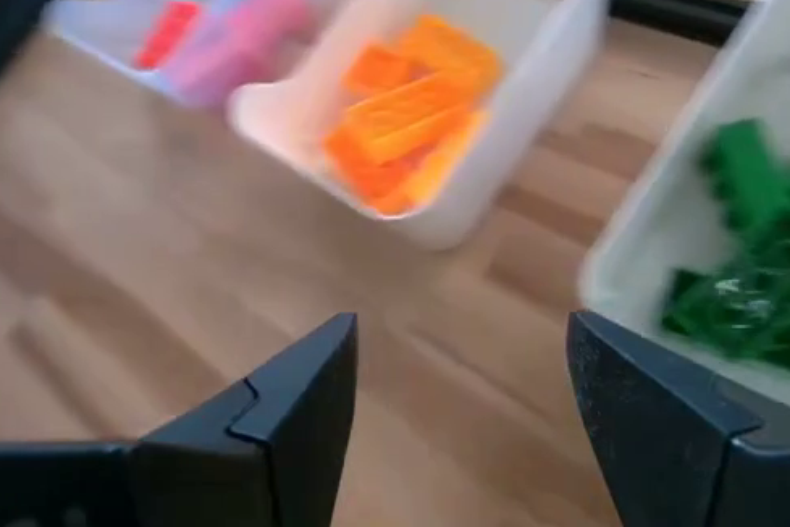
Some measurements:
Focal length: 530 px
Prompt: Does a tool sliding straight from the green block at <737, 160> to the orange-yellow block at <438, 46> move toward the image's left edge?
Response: yes

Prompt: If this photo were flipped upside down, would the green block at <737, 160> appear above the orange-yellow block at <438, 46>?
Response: yes

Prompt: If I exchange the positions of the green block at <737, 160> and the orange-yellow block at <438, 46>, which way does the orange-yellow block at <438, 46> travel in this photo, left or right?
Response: right

